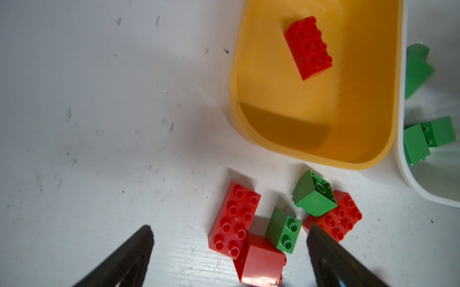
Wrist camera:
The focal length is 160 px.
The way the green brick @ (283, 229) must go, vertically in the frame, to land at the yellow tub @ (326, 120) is up.
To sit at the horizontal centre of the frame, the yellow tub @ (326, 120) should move left.
